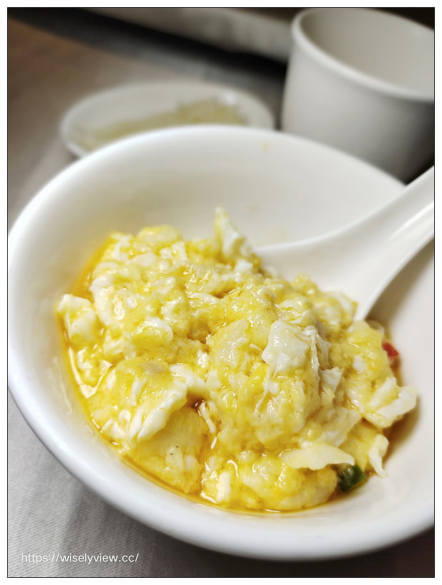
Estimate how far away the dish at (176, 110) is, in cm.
20.6
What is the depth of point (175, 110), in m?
0.194
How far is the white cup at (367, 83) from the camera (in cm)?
19.2
